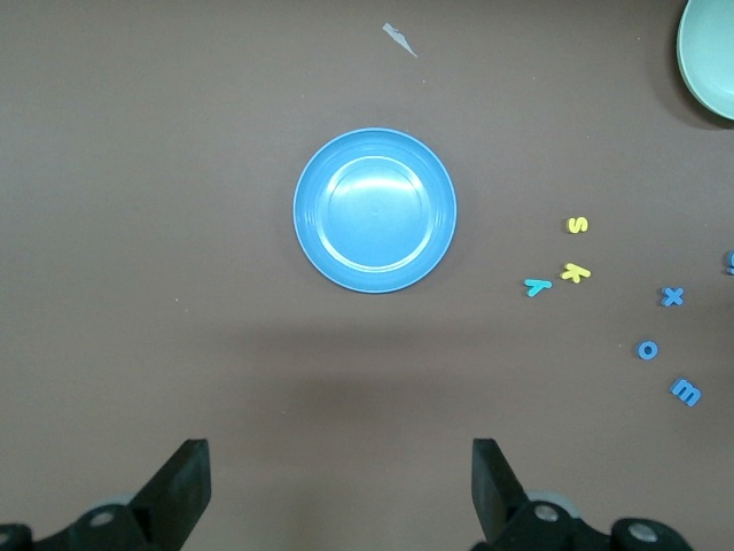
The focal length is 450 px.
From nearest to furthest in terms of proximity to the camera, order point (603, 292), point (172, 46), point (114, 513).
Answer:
point (114, 513) → point (172, 46) → point (603, 292)

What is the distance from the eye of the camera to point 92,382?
582 mm

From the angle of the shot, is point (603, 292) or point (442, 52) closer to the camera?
point (442, 52)

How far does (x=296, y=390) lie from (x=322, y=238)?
205 millimetres

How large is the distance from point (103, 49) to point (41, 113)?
110 millimetres

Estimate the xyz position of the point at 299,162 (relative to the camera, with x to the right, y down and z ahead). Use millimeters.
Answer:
(-88, -147, 554)

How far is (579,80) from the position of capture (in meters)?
0.548

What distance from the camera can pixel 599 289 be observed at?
0.578 m

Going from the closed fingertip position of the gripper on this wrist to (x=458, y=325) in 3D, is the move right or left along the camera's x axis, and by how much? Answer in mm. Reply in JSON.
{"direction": "right", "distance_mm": 125}

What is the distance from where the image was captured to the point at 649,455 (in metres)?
0.605

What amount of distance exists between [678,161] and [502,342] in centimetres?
32.0

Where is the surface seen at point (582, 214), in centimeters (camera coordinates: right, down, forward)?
(27.1, -8.5, 56.6)

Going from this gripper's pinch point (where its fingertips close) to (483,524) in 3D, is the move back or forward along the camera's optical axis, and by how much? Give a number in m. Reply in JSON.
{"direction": "back", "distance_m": 0.034}

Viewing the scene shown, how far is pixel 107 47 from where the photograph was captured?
535mm

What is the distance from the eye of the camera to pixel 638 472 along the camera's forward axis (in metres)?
0.607

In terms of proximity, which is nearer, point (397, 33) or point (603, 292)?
point (397, 33)

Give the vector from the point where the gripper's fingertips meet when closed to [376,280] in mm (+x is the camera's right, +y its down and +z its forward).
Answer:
(18, -62, 391)

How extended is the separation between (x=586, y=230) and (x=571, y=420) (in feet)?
0.839

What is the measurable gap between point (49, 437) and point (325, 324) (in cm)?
40.2

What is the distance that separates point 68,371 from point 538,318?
2.040ft

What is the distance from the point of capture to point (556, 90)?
1.801ft

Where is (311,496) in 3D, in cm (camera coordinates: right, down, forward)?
(-8.1, 29.4, 60.4)

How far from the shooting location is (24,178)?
55.1 centimetres

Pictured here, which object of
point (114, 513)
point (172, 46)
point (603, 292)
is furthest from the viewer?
point (603, 292)

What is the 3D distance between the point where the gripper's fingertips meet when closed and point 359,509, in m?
0.509

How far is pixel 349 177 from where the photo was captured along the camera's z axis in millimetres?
547
